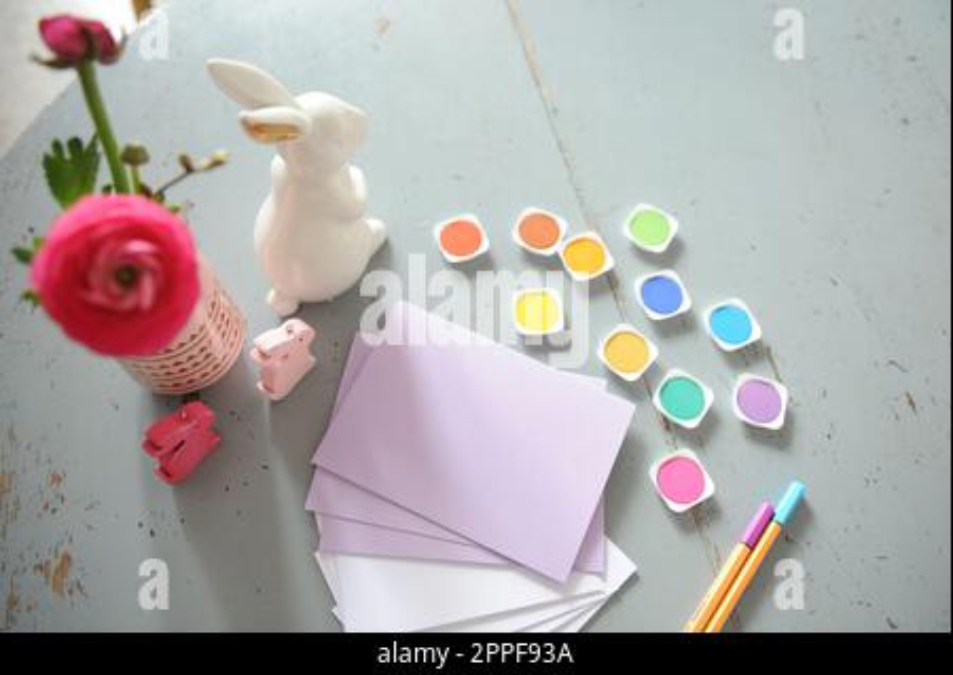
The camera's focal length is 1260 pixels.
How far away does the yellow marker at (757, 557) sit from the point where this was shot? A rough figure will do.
Around 606 mm
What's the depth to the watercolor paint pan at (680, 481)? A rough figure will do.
Around 623 mm
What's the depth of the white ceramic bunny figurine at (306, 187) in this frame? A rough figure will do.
Around 586 mm
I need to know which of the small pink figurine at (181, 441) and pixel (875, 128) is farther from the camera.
Pixel (875, 128)
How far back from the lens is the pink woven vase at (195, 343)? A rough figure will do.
Around 591 mm
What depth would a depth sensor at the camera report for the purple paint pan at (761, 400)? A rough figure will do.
Around 639 mm
